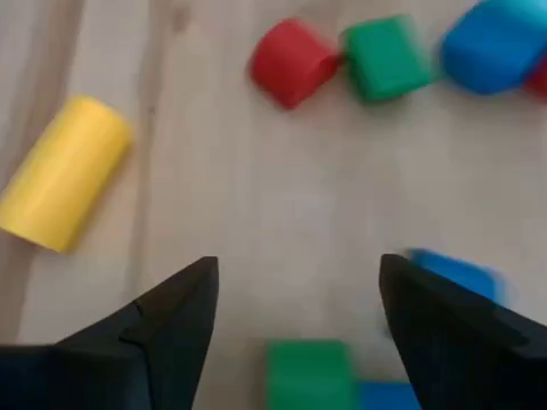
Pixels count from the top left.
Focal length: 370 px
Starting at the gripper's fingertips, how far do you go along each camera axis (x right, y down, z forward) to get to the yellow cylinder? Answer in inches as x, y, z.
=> -3.8, -0.7, 1.3
